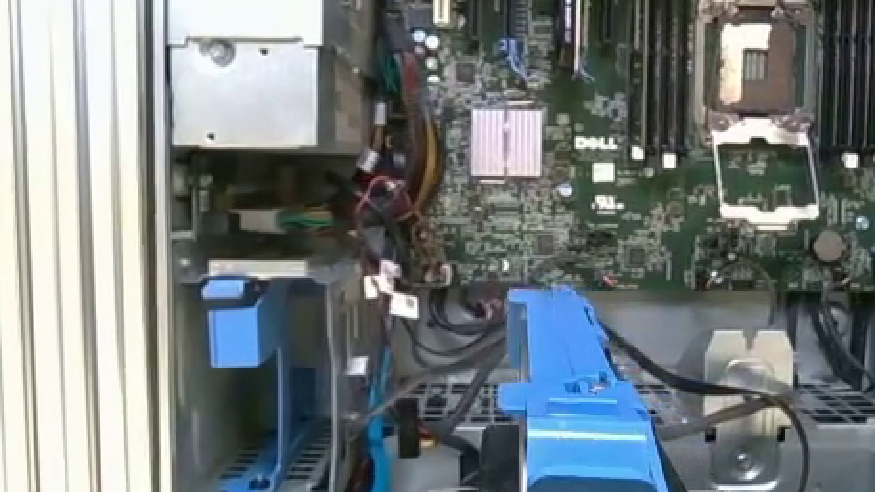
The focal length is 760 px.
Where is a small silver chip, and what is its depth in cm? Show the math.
Location: (506, 136)
Edges: (471, 144), (542, 144)
Apparent span = 542 - 471 = 71 px
Physical span ≈ 4.4 cm
Distance = focal length · physical span / apparent span = 760 · 4.4 / 71 = 47.1 cm
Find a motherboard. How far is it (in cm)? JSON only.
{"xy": [644, 12], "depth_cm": 47.6}
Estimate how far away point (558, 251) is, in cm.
49.1
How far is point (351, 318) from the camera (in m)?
0.408
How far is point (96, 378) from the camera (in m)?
0.508
